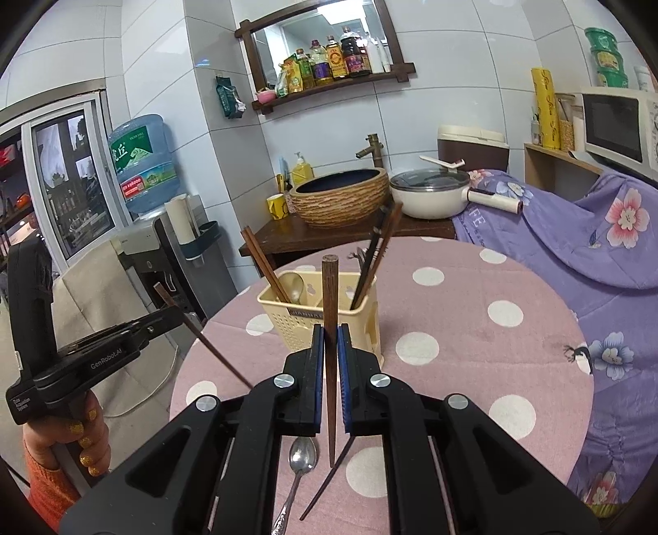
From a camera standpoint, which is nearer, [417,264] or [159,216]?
[417,264]

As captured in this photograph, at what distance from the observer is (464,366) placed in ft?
1.03

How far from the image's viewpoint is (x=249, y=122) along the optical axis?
1.04 m

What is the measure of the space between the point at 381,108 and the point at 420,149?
0.26 m

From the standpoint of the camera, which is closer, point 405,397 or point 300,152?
point 405,397

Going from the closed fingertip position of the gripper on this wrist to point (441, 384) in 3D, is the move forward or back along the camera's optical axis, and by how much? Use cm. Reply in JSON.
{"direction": "forward", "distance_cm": 17.2}

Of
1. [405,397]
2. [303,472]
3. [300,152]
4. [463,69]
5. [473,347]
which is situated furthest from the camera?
[300,152]

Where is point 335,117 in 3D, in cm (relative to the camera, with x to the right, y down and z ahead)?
(3.4, -68.7, 103.8)

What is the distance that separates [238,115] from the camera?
891 millimetres

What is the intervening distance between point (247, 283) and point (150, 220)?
0.55 metres

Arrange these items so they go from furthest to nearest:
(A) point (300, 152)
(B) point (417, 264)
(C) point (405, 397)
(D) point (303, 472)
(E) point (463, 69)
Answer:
(A) point (300, 152) > (E) point (463, 69) > (B) point (417, 264) > (D) point (303, 472) > (C) point (405, 397)

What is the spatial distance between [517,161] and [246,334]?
51.94 inches

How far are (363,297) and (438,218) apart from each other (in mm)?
624

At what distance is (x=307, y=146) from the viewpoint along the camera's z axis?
1145mm

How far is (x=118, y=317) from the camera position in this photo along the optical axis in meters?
0.81

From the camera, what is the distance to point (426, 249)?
625 millimetres

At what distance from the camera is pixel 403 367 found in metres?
0.35

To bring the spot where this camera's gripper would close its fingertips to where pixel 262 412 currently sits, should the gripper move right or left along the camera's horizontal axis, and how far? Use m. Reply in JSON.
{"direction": "left", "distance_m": 0.019}

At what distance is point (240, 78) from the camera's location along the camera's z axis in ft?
3.07

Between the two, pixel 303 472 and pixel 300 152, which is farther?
pixel 300 152

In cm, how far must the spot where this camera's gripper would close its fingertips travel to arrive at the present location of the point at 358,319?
13.8

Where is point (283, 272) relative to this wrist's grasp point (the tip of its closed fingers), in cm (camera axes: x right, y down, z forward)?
(-6.5, -2.7, 23.3)

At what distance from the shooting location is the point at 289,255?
101.6 cm

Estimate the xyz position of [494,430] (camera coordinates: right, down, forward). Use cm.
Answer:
(4.5, 4.5, 4.7)

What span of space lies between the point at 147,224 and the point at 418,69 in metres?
1.28

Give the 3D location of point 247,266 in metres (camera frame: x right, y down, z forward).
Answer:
(-0.362, 0.006, 1.098)

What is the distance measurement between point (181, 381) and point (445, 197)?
2.717 ft
